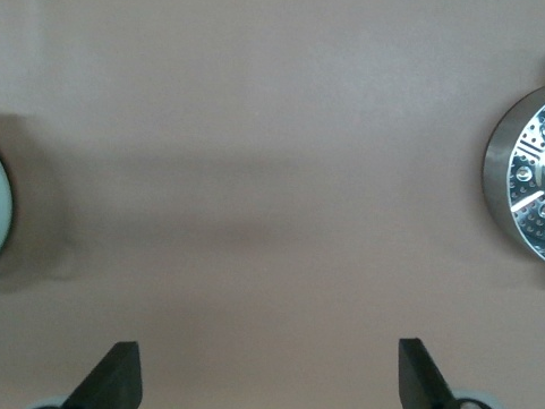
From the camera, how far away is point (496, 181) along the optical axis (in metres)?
0.52

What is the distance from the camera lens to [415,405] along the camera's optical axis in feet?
0.43

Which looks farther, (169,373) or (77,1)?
(169,373)

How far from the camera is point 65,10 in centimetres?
57.8

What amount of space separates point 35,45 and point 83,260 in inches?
11.74

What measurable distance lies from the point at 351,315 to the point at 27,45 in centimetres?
57.1

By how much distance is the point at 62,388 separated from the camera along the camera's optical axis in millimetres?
687

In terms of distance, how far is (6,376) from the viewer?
695 mm

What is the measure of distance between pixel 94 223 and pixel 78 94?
17.8cm

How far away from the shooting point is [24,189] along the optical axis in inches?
24.91

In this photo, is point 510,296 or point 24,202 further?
point 24,202

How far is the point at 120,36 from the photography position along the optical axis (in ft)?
1.89

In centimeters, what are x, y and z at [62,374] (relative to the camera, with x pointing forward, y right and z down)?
(68.3, -31.2, 25.4)

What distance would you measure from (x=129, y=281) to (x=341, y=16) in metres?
0.46

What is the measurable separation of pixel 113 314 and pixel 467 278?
0.50 m

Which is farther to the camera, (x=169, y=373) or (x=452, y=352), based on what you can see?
(x=169, y=373)

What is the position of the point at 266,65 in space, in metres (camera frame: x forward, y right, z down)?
(0.563, -0.007, -0.181)

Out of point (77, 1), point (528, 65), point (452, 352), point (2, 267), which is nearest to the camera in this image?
point (528, 65)

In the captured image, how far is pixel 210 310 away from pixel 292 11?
1.386ft

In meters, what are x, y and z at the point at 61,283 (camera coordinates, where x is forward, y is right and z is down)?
(0.655, -0.303, 0.114)

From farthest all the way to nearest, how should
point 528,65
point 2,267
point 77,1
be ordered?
point 2,267 → point 77,1 → point 528,65

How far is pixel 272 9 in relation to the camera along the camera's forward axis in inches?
21.60

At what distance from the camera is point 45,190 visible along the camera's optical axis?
63.0cm
